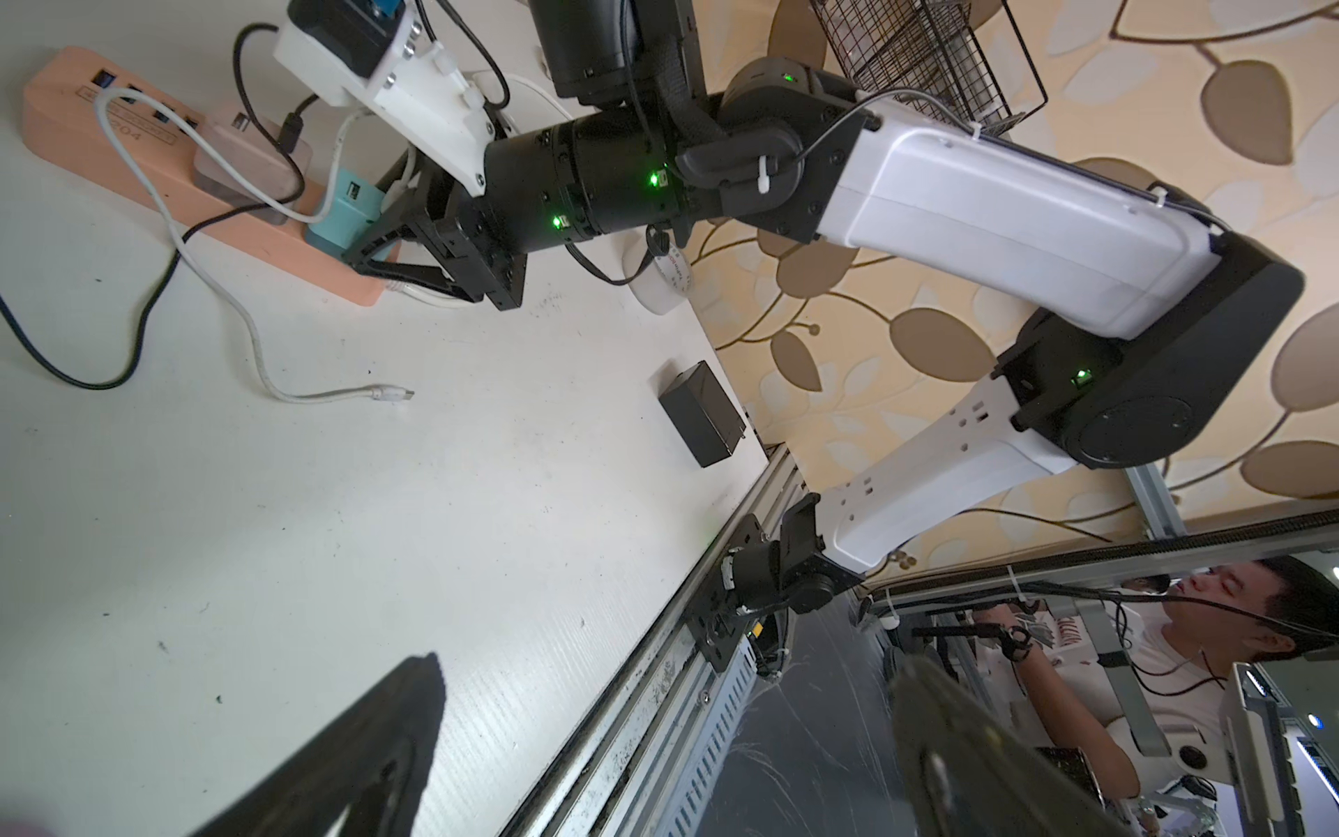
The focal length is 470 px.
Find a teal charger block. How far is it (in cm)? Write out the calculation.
Position in the image: (356, 207)
Endpoints: (326, 252), (366, 181)
Size in the image = √((366 - 326)² + (252 - 181)²) = 81 px
Physical size ≈ 4.8 cm
Distance from the camera = focal length × physical size / size in the image = 470 × 4.8 / 81 = 27.9 cm
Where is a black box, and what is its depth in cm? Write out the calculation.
Position in the image: (699, 408)
Endpoints: (678, 375), (730, 454)
Size in the image = √((730 - 678)² + (454 - 375)²) = 95 px
Physical size ≈ 10.6 cm
Distance from the camera = focal length × physical size / size in the image = 470 × 10.6 / 95 = 52.4 cm
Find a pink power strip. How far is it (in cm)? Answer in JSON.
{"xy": [155, 144], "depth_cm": 24.5}
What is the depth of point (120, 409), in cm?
22.1
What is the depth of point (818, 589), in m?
0.44
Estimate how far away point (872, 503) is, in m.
0.40
